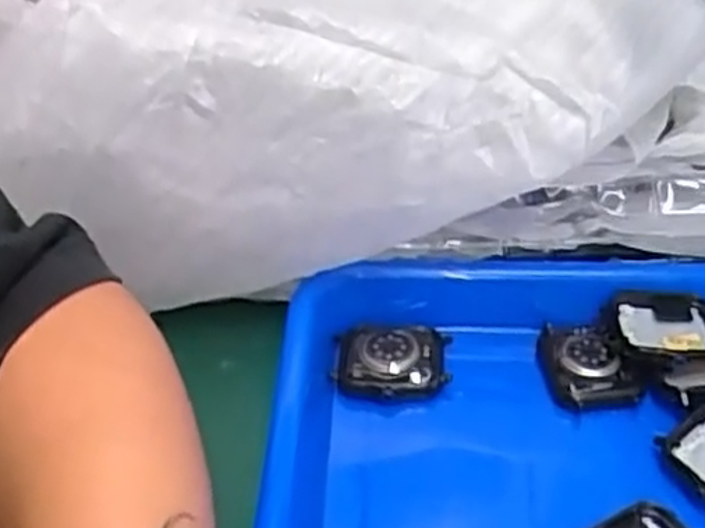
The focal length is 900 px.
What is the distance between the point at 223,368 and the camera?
40.1 cm

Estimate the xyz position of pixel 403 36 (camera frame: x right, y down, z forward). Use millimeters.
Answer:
(20, -89, 347)

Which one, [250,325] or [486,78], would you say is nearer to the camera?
[486,78]

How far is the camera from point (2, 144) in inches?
14.16

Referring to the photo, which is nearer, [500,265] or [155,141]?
[155,141]

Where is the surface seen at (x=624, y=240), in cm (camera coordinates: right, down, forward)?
(11.9, -1.0, 39.2)

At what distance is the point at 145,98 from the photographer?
34.7 cm

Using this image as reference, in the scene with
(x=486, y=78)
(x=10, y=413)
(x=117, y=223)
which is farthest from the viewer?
(x=117, y=223)

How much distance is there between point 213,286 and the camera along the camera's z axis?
0.39 metres

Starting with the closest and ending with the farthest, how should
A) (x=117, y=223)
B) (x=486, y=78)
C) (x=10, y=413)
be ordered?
1. (x=10, y=413)
2. (x=486, y=78)
3. (x=117, y=223)

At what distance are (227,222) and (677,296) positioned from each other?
19.1cm

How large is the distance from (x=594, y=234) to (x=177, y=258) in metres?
0.18

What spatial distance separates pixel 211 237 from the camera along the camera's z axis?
0.37 m

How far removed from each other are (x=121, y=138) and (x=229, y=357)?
0.11 metres

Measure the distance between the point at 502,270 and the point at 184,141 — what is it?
14.6 centimetres

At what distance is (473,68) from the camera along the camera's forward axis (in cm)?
34.1

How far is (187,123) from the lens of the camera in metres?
0.35

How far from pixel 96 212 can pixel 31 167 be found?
3.1 centimetres

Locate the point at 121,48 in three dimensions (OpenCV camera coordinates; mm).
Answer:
(-89, -83, 343)

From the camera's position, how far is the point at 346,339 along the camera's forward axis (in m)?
0.39

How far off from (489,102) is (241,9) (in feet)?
0.34

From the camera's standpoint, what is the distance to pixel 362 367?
0.37 metres

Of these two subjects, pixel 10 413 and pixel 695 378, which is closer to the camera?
pixel 10 413
